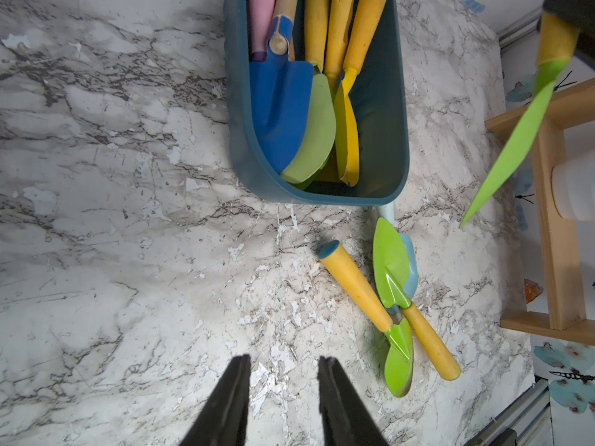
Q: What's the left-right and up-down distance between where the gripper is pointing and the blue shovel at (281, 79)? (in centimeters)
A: 0.1 cm left, 9.6 cm up
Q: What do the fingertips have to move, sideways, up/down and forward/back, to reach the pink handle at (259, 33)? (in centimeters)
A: 1.9 cm left, 12.8 cm up, 18.3 cm forward
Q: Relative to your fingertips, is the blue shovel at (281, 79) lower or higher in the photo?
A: higher
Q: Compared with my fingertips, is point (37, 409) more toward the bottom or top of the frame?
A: bottom
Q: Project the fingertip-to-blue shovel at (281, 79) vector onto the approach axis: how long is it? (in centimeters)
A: around 16.2 cm
